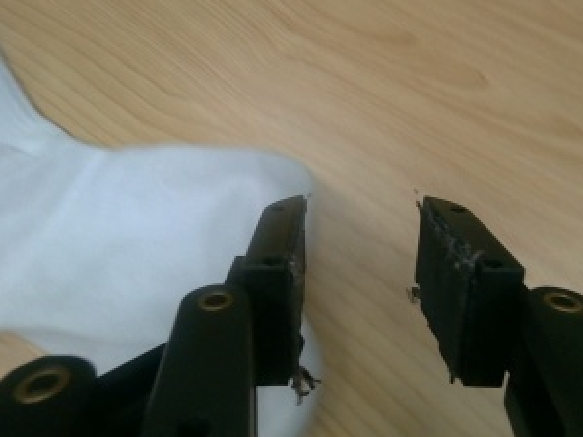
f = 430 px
- At which pixel can you see the sock, and how far away, in m?
- column 101, row 264, 0.17 meters
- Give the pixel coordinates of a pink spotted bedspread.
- I can't spot any pink spotted bedspread.
- Tell me how far into the scene the point at column 440, row 134 sits, measured from the camera. Round it.
- ~0.19 meters.
